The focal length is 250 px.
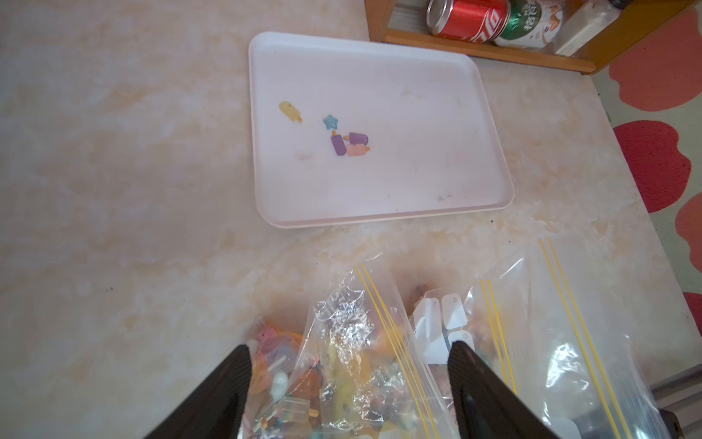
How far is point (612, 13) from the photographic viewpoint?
40.8 cm

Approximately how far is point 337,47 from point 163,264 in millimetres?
363

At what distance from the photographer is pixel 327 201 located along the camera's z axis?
31.7cm

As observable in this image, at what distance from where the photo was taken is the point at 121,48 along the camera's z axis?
30.8 cm

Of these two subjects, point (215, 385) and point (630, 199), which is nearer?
point (215, 385)

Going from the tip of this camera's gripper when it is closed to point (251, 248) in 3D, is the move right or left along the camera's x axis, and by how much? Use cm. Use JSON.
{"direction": "left", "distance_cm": 11.0}

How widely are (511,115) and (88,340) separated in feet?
2.118

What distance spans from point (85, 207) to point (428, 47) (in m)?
0.505

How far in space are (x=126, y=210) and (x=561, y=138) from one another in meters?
0.680

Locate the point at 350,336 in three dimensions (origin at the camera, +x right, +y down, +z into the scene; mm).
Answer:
(4, 91, 197)

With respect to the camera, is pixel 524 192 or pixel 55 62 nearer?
pixel 55 62

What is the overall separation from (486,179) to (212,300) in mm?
410

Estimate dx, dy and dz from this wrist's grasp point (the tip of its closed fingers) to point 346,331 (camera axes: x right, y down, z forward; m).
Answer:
(0.000, 0.037, 0.102)

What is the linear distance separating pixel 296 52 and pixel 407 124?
19.2cm

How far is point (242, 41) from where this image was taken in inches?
13.80

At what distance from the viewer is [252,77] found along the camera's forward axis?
0.336m

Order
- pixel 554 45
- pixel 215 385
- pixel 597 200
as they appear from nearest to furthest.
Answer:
pixel 215 385 < pixel 597 200 < pixel 554 45

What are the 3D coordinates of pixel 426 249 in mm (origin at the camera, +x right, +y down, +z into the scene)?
(110, 44, 336)

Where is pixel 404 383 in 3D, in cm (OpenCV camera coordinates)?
(4.4, 11.9, 18.5)

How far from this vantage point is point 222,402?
7.4 cm

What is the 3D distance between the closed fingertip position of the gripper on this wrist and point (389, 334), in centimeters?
10.8

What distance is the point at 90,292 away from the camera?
0.241 metres

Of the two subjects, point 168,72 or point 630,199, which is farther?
point 630,199

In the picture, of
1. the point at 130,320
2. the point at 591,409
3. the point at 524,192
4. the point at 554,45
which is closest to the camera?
the point at 591,409

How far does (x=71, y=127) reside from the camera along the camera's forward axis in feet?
0.895

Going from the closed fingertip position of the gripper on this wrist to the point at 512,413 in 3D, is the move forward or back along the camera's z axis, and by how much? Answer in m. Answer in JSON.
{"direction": "back", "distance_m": 0.033}

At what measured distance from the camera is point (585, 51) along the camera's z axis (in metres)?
0.496
